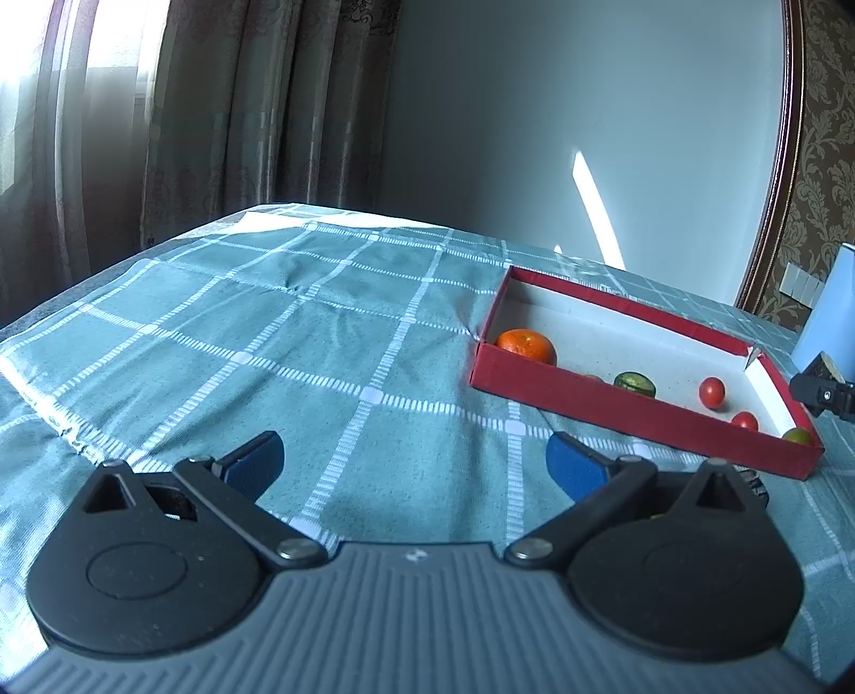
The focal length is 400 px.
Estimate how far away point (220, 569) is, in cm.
5.0
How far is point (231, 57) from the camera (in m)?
0.616
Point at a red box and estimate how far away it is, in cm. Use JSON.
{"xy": [645, 338], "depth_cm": 36.7}
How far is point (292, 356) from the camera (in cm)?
25.7
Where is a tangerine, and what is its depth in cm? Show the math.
Position in the image: (527, 343)
Endpoints: (501, 334), (556, 353)
Size in pixels = sqrt((556 - 501)**2 + (353 - 334)**2) = 58 px
Actual size ~ 3.9 cm
Distance from the camera = focal length * actual size / size in pixels = 400 * 3.9 / 58 = 26.9 cm
